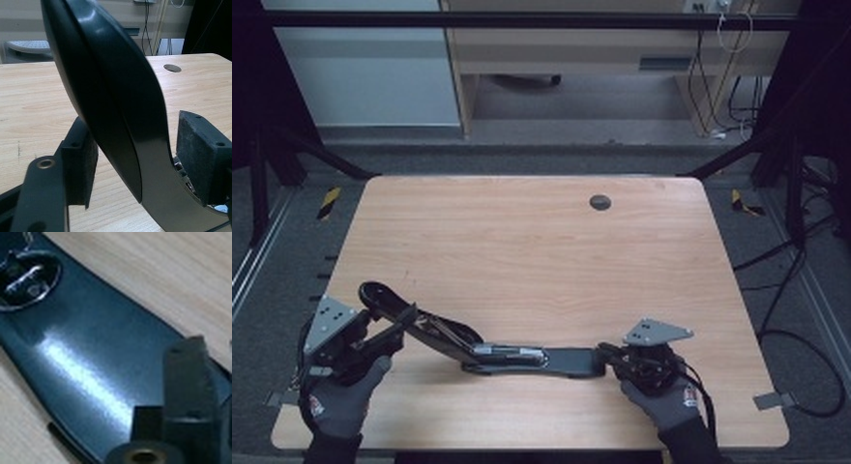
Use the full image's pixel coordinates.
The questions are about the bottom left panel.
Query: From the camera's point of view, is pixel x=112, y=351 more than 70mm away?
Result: yes
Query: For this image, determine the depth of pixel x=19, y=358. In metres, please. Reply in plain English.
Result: Along the camera's viewing axis, pixel x=19, y=358 is 0.168m out.
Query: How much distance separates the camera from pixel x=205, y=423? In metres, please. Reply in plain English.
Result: Along the camera's viewing axis, pixel x=205, y=423 is 0.073m out.
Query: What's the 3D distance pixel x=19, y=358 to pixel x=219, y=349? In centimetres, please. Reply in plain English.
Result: Between pixel x=19, y=358 and pixel x=219, y=349, the distance is 6.6cm.
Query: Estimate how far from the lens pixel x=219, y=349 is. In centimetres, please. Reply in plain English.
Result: The distance from the camera to pixel x=219, y=349 is 16.9cm.
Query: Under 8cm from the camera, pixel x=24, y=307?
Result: no
